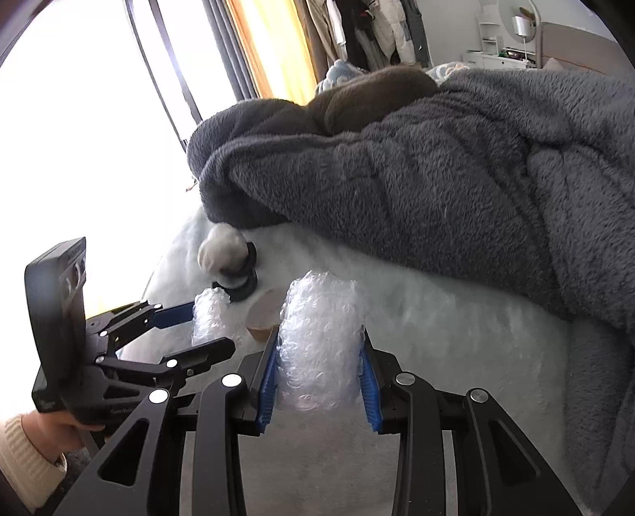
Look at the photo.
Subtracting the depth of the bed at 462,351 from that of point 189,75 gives 1416mm.
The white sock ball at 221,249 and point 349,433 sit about 223mm from each other.
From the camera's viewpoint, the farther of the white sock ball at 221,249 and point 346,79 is point 346,79.
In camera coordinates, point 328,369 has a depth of 92mm.
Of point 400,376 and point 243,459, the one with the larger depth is point 243,459.
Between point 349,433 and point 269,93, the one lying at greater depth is point 269,93.
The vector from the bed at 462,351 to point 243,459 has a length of 183mm.
